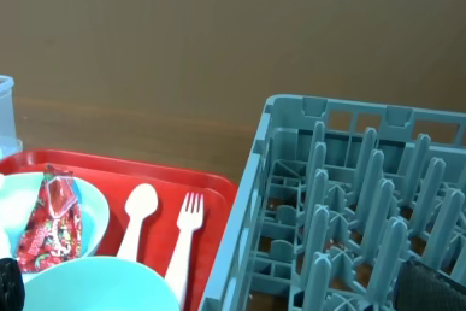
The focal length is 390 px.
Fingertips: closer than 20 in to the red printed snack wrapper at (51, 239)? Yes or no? yes
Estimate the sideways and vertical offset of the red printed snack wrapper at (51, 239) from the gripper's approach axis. 5.7 in left; 6.4 in down
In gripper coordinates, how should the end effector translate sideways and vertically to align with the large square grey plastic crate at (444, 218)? 7.5 in right; 4.8 in down
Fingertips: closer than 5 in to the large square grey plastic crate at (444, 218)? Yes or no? no
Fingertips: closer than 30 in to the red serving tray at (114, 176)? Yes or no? yes
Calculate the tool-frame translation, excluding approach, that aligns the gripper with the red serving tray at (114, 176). 4.7 in left; 6.9 in down
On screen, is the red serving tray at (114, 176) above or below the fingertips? above
